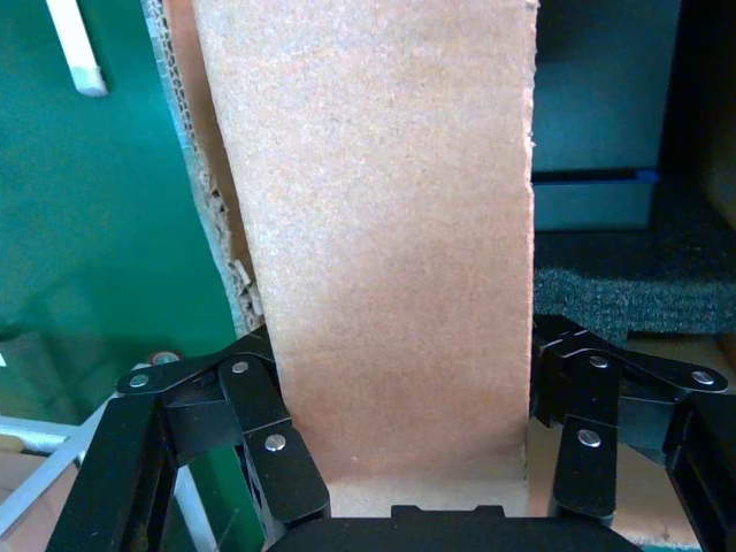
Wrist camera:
I'm trying to figure out if point 81,84 or point 553,78 is closer to the camera. Which? point 553,78
Let me know the depth of point 221,327. I need it in cm. Just the number. 103.8
What is the range offset of point 102,298 behind point 64,160 in cm? Just the number. 19.2
Depth to point 122,289, please. I need it in cm. Just the number. 104.3
what depth is point 199,250 at
I need it in cm. Just the number. 93.2
